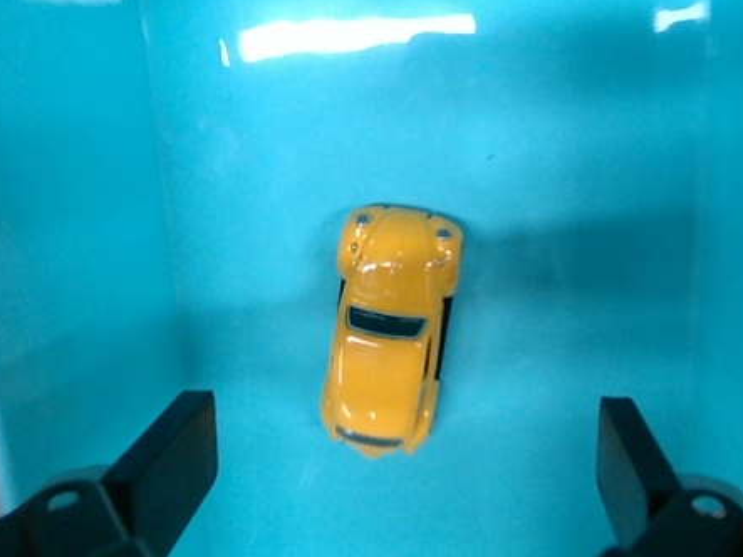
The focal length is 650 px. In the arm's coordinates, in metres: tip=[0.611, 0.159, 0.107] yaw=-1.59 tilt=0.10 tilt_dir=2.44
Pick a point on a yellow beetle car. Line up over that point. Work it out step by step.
Yellow beetle car: at (398, 255)
Spot straight below the gripper: (437, 312)
Gap right in the picture: about -0.014 m
Gap up in the picture: about 0.022 m
Picture right, in the arm's axes = (cos(yaw), sin(yaw)) = (cos(-1.59), sin(-1.59)) = (-0.019, -1.000)
Picture up, in the arm's axes = (-sin(yaw), cos(yaw)) = (1.000, -0.019)
Move = gap right * picture right + gap up * picture up = -0.014 * (-0.019, -1.000) + 0.022 * (1.000, -0.019) = (0.022, 0.014) m
Goal = tip + move = (0.611, 0.159) + (0.022, 0.014) = (0.633, 0.173) m
Distance to move = sqrt(0.022^2 + 0.014^2) = 0.026 m
Lined up to begin with (within 0.02 m)? 0.026 >= 0.02, so no
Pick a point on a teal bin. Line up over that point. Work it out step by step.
Teal bin: at (602, 37)
Spot straight below the gripper: (437, 312)
Gap right in the picture: about 0.065 m
Gap up in the picture: about 0.102 m
Picture right, in the arm's axes = (cos(yaw), sin(yaw)) = (cos(-1.59), sin(-1.59)) = (-0.019, -1.000)
Picture up, in the arm's axes = (-sin(yaw), cos(yaw)) = (1.000, -0.019)
Move = gap right * picture right + gap up * picture up = 0.065 * (-0.019, -1.000) + 0.102 * (1.000, -0.019) = (0.101, -0.067) m
Goal = tip + move = (0.611, 0.159) + (0.101, -0.067) = (0.712, 0.092) m
Distance to move = sqrt(0.101^2 + (-0.067)^2) = 0.121 m
Lined up to begin with (within 0.02 m)? 0.121 >= 0.02, so no
